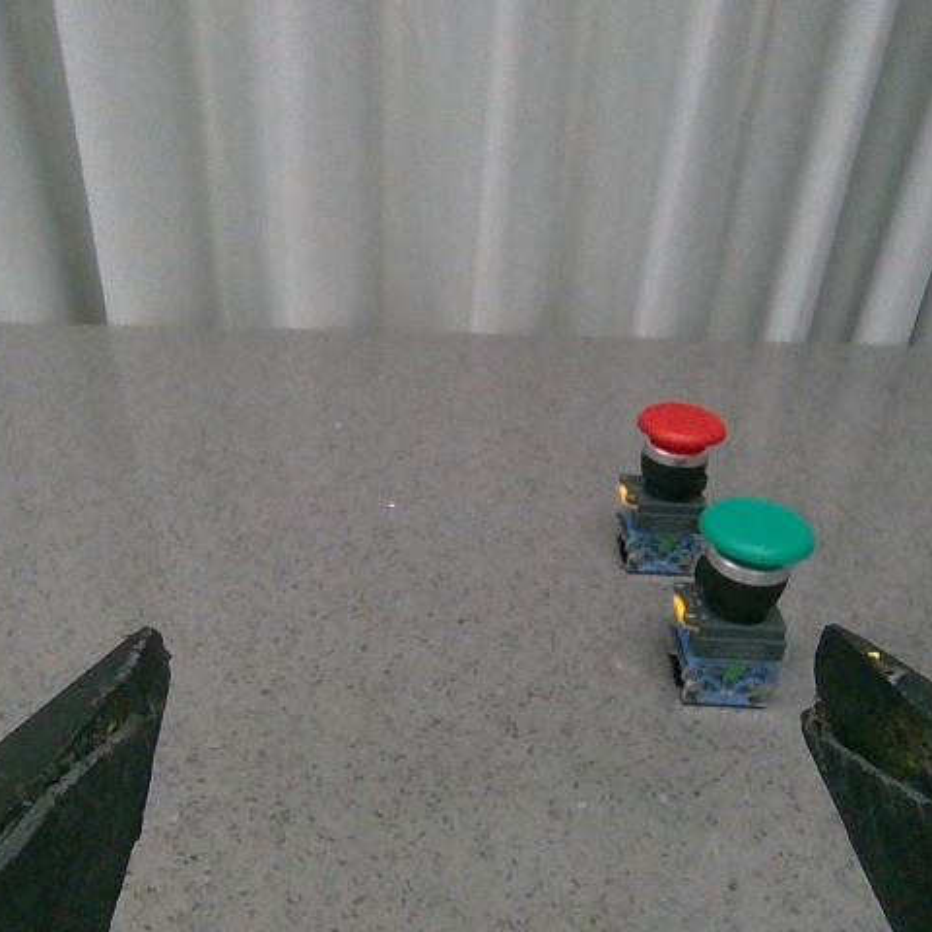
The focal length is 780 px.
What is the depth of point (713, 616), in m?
0.27
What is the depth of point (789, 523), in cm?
26.8
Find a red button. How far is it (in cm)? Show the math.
Location: (684, 428)
Edge pixels: (639, 429), (725, 429)
Size in pixels = 725 - 639 = 86 px
Physical size: about 3.6 cm
Depth = focal length * physical size / size in pixels = 780 * 3.6 / 86 = 32.7 cm
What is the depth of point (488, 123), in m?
0.58
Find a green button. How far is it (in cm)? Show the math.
Location: (756, 532)
Edge pixels: (701, 532), (812, 532)
Size in pixels = 812 - 701 = 111 px
Physical size: about 3.6 cm
Depth = focal length * physical size / size in pixels = 780 * 3.6 / 111 = 25.3 cm
